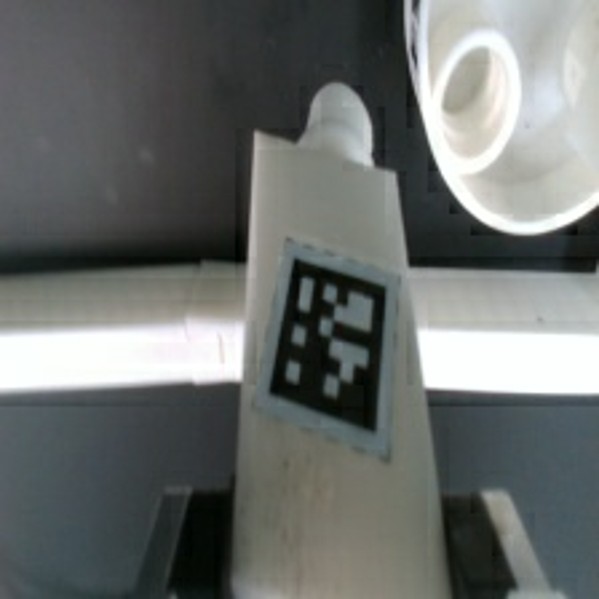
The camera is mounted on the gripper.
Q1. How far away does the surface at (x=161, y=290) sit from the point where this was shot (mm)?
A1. I'd say 214 millimeters.

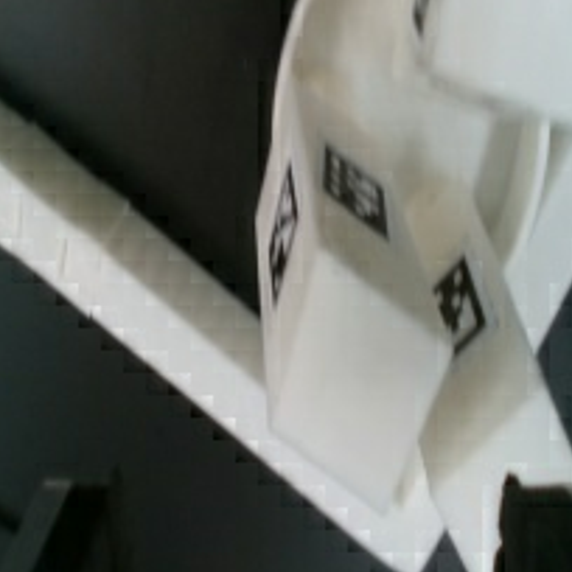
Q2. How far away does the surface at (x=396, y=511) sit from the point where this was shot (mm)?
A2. I'd say 211 millimeters.

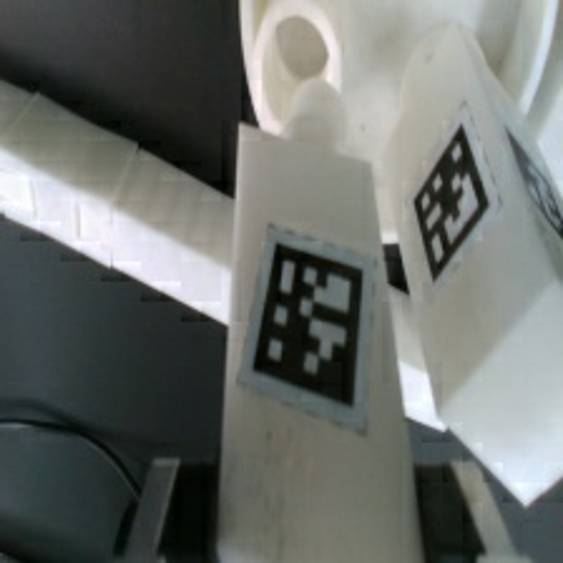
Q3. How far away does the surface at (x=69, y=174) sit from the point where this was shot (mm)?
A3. I'd say 183 millimeters.

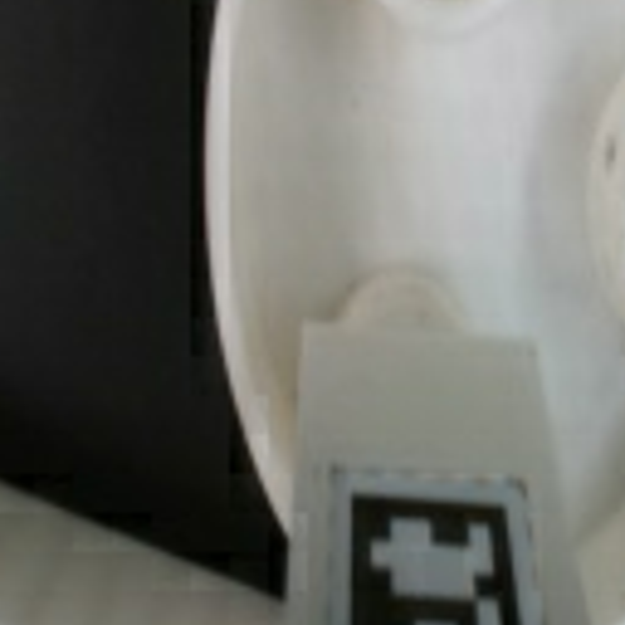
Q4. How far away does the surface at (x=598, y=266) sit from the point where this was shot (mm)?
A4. I'd say 142 millimeters.

